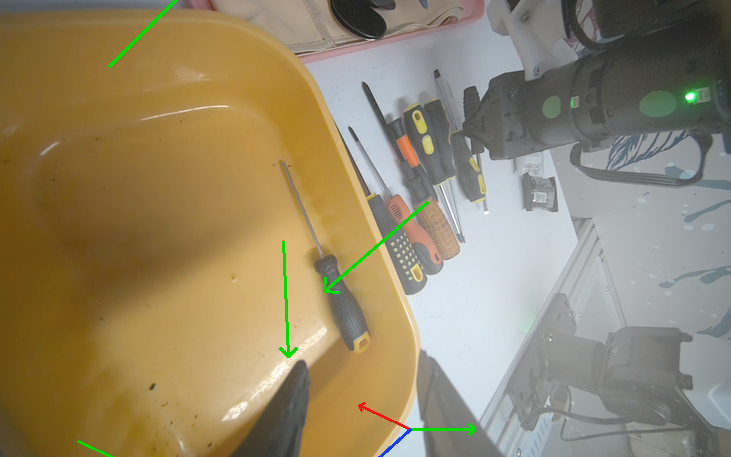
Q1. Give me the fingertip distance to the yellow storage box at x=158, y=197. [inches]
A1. 6.1 inches

